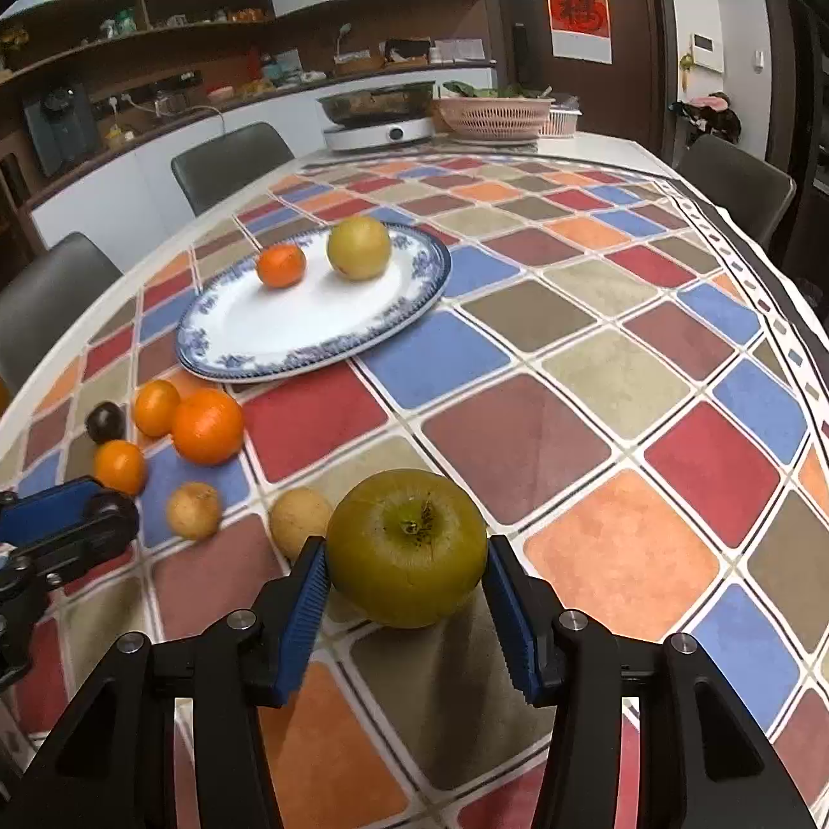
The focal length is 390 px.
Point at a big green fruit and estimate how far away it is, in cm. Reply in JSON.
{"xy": [405, 539], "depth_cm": 10.1}
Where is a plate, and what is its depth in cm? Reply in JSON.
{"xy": [242, 332], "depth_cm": 25.6}
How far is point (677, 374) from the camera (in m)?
0.187
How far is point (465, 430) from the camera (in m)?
0.181
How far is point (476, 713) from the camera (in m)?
0.107
